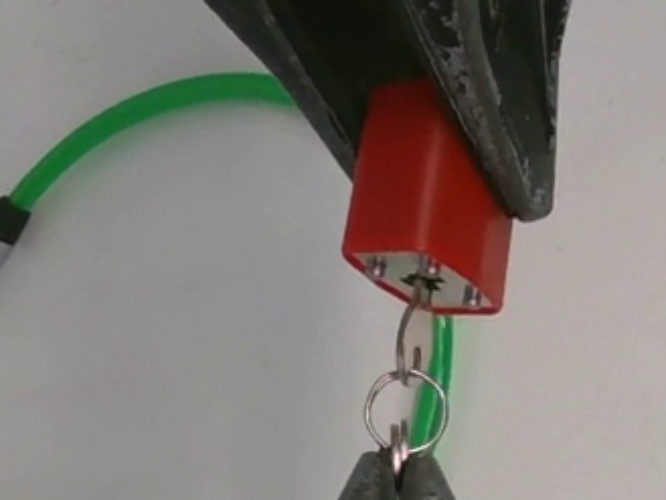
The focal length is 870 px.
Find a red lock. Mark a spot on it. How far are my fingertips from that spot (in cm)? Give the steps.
Where the fingertips would meet: pixel (400, 475), depth ≈ 14.9 cm
Red lock: pixel (426, 221), depth ≈ 13.5 cm
Ahead = object depth − fingertip depth = 13.5 − 14.9 = -1.4 cm
Right of the fingertips ≈ 0.4 cm
Down from the fingertips ≈ -4.1 cm
Total distance = √(ahead² + right² + down²) = √((-1.4)² + 0.4² + (-4.1)²) = 4.4 cm
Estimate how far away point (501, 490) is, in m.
0.36
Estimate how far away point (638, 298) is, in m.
0.35
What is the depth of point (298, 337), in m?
0.40
